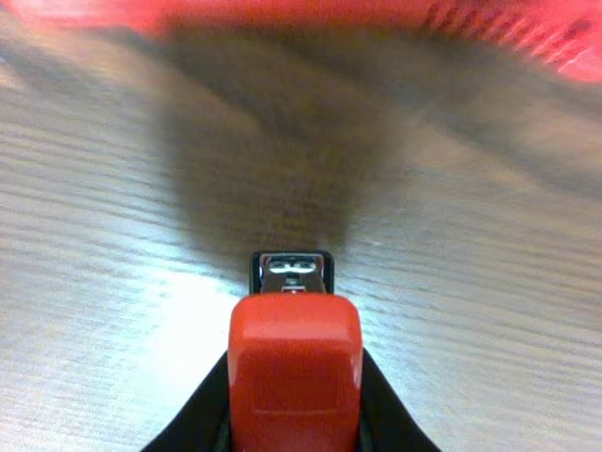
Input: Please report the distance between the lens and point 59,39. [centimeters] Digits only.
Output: 9.8
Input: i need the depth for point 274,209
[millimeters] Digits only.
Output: 113
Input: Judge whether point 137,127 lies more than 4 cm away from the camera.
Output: Yep.
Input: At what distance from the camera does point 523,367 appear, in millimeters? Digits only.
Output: 132
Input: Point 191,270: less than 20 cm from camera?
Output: Yep.
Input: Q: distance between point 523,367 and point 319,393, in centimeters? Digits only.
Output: 10.1
